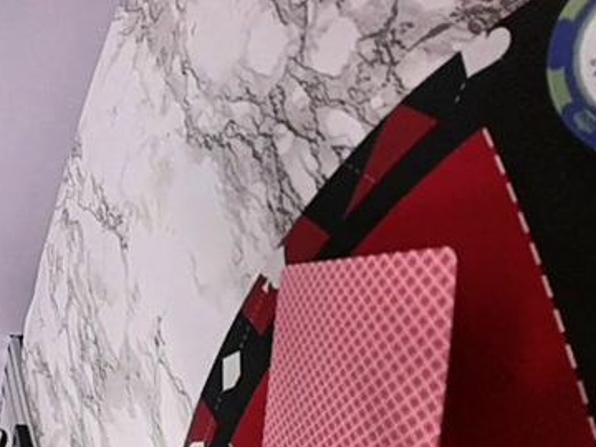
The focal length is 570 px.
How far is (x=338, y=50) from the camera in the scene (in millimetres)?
183

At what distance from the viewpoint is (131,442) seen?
0.263 meters

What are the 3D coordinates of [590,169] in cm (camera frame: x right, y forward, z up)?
(6.0, 10.6, 1.2)

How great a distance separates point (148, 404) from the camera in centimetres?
25.4

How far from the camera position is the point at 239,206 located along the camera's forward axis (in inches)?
8.43

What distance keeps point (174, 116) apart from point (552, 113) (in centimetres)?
20.3

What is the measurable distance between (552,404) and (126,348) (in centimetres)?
22.8

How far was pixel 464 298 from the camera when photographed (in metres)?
0.127

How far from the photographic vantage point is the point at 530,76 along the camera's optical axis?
0.397ft

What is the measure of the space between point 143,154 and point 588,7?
25.2 cm

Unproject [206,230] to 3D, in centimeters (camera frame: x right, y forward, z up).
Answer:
(-3.8, 23.2, -0.3)

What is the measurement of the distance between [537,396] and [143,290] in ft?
0.686

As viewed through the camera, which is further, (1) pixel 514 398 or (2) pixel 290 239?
(2) pixel 290 239

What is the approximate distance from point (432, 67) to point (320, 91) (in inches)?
1.86

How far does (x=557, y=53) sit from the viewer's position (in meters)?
0.098

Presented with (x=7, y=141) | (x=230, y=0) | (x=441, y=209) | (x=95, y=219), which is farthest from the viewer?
(x=7, y=141)

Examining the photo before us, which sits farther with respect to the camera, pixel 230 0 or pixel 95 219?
pixel 95 219

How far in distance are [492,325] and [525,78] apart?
0.057 m

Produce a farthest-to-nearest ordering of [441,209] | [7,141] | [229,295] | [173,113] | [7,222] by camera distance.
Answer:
[7,222] > [7,141] > [173,113] > [229,295] > [441,209]

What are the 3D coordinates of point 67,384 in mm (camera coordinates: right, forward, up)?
(-161, 365, -110)

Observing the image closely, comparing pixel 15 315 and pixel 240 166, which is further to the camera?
pixel 15 315

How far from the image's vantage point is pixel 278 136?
7.93 inches

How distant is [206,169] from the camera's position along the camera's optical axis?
240 mm
